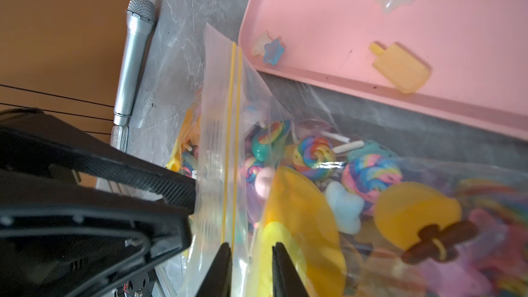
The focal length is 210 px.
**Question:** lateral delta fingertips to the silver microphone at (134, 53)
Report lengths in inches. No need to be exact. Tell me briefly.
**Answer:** Roughly 9 inches to the left.

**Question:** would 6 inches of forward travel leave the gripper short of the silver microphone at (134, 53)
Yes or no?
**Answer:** Yes.

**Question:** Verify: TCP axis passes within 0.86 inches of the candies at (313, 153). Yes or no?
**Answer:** No.

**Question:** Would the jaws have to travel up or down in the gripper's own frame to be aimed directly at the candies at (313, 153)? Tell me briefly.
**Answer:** Go up.

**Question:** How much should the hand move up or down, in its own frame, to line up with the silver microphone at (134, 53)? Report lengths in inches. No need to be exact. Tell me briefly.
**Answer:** Jog 2 inches up.

